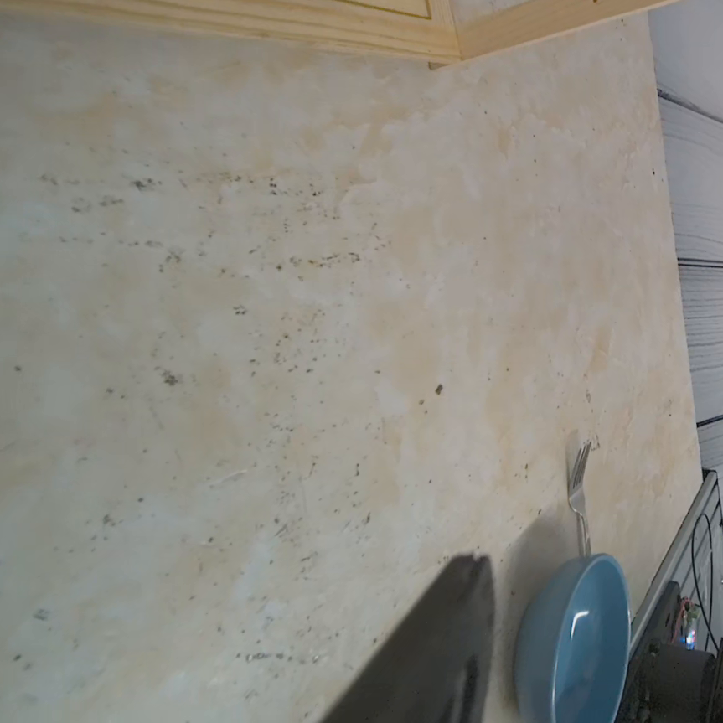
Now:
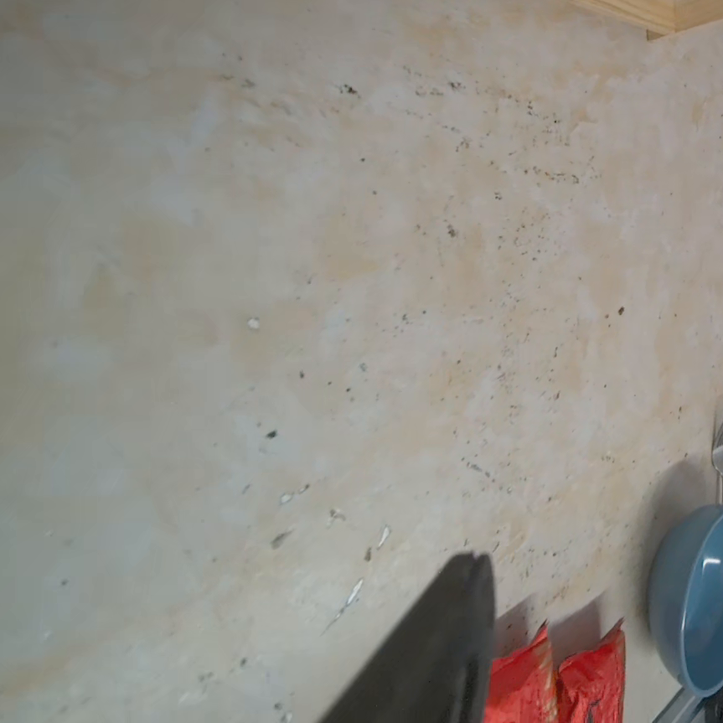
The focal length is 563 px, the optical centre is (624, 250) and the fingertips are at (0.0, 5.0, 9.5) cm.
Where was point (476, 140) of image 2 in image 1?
[192, 248]
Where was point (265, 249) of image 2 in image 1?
out of view
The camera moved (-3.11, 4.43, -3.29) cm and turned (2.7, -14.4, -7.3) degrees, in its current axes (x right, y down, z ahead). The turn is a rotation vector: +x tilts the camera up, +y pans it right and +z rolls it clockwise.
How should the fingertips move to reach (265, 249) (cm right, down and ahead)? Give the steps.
Same point in image 1: out of view, so can't triangulate
Depth ≈ 20.8 cm
Right of the camera = (x − centre x) × depth ÷ focal length = (265 − 624) × 20.8 ÷ 563 = -13.3 cm
Down from the camera = (y − centre y) × depth ÷ focal length = (249 − 250) × 20.8 ÷ 563 = 0.0 cm
From the fingertips = (right, down, depth) − fingertips = (-13.3, 0.0, 20.8) − (0.0, 5.0, 9.5) = (-13.3, -5.0, 11.3) cm
Between the fingers? no
